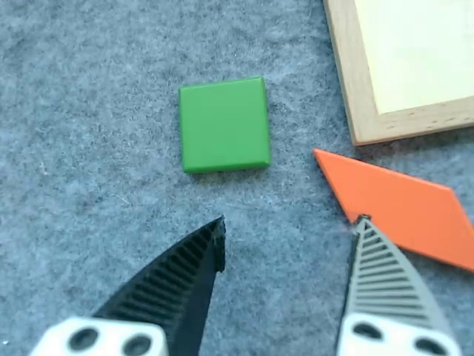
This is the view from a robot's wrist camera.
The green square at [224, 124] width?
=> approx. 35 mm
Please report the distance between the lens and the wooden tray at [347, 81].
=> approx. 125 mm
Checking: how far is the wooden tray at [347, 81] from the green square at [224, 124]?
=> approx. 49 mm
